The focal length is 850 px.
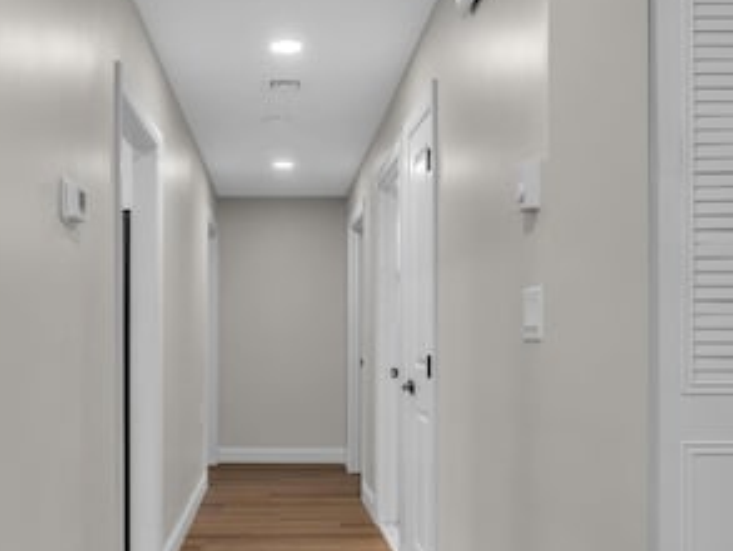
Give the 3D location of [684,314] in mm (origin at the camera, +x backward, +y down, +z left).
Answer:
(-2018, 94, -716)

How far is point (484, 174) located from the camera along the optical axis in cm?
265

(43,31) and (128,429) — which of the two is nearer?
(43,31)

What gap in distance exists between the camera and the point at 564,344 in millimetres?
1991

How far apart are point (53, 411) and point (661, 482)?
1.47 m

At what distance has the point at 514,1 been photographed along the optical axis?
2355 mm

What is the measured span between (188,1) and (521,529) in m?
2.38

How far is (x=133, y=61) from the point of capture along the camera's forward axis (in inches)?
130

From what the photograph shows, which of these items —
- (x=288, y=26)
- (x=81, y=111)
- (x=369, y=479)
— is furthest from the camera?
(x=369, y=479)

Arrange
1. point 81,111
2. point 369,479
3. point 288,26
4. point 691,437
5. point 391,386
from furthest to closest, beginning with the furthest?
1. point 369,479
2. point 391,386
3. point 288,26
4. point 81,111
5. point 691,437

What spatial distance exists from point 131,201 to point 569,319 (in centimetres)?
254

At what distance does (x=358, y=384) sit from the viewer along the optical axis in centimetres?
713

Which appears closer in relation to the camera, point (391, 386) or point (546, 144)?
point (546, 144)

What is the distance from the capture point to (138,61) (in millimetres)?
3438

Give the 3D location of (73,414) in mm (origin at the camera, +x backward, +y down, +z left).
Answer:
(-2282, 388, 820)

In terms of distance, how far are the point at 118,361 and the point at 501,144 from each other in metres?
1.49

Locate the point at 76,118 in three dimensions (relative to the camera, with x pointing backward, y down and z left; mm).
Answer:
(-2372, -442, 827)

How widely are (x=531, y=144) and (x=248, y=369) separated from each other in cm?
607

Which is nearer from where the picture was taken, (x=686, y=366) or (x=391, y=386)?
(x=686, y=366)

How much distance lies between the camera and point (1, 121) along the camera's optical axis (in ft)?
5.59

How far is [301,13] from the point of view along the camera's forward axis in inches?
140

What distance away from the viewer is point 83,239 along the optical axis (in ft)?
7.95

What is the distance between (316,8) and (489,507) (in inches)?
82.4
